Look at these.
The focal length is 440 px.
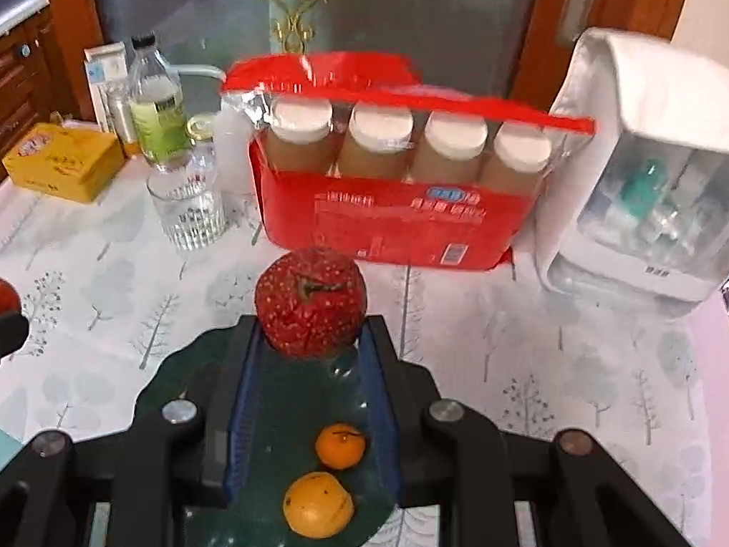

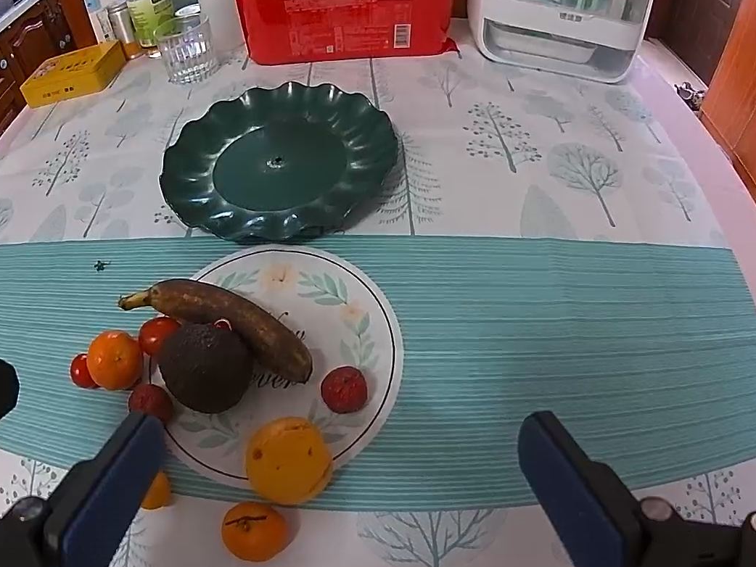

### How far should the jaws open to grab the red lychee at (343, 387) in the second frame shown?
1.3in

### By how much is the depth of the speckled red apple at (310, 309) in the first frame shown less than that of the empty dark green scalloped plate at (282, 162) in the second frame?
13.1in

